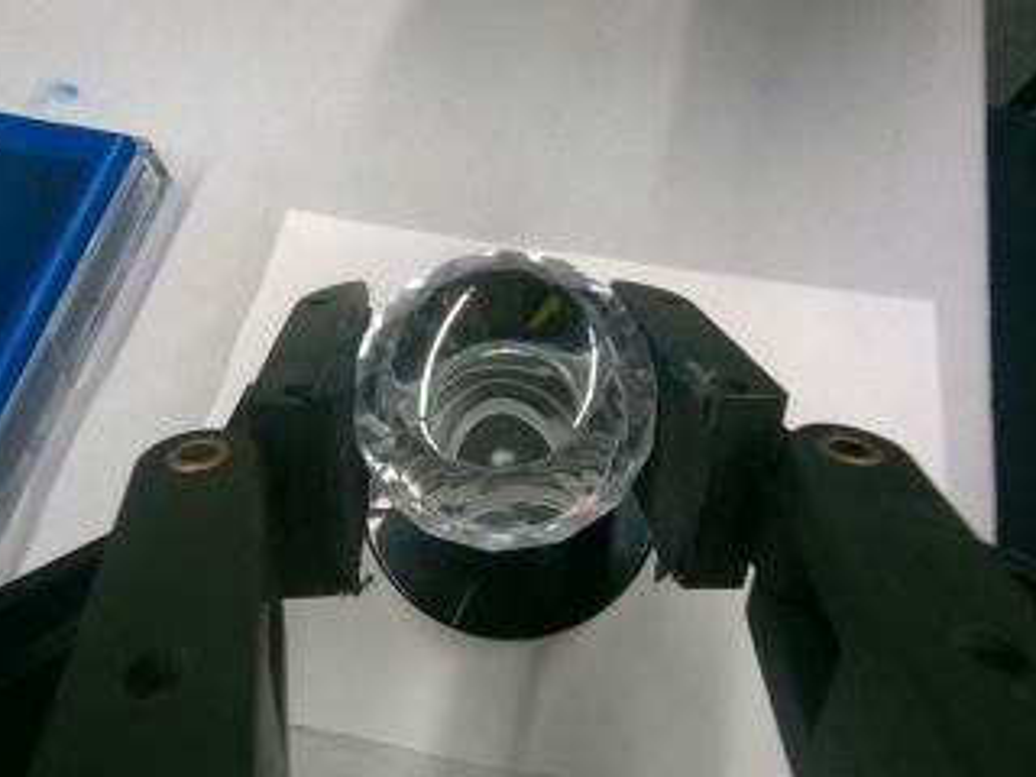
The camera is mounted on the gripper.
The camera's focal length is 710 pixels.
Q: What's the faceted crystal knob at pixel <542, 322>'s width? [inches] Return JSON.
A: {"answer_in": 1.4}
